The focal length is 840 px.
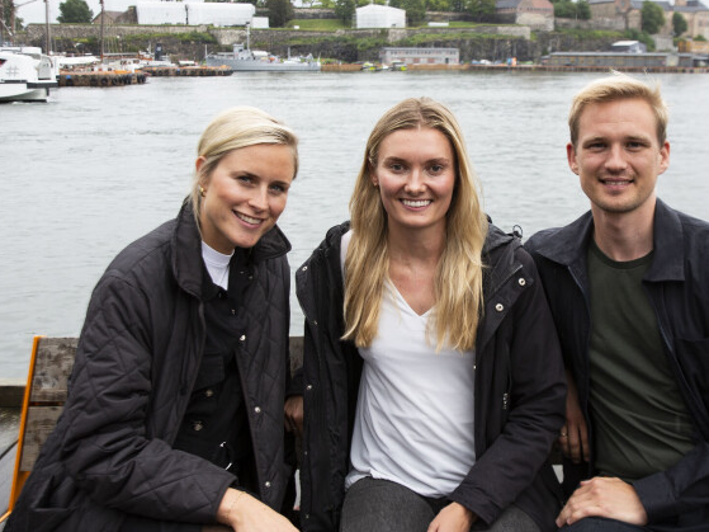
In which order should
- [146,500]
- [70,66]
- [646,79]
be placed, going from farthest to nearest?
[70,66]
[646,79]
[146,500]

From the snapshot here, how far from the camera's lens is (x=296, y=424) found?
2.21m

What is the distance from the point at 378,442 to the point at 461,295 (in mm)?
435

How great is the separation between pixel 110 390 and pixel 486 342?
83 centimetres

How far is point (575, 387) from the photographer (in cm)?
211

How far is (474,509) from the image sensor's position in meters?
1.88

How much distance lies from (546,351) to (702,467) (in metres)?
0.45

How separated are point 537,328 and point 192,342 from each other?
0.81 metres

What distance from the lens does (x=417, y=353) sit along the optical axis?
2.05 m

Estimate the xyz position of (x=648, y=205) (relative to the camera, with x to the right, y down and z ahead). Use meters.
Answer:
(0.73, -0.15, 2.02)

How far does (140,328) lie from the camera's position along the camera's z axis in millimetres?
1838

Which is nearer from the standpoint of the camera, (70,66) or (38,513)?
(38,513)

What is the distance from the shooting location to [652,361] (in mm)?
1992

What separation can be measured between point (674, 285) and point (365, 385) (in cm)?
81

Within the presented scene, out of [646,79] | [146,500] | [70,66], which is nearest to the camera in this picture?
[146,500]

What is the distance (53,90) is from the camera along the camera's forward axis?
51.0 m

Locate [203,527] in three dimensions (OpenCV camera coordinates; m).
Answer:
(-0.32, 0.56, 1.84)

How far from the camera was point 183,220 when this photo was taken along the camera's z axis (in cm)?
196

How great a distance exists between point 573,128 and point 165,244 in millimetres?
1060

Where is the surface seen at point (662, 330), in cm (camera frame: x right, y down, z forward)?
(73, 15, 193)

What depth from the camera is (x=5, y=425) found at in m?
3.38

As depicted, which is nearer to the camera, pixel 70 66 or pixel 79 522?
pixel 79 522
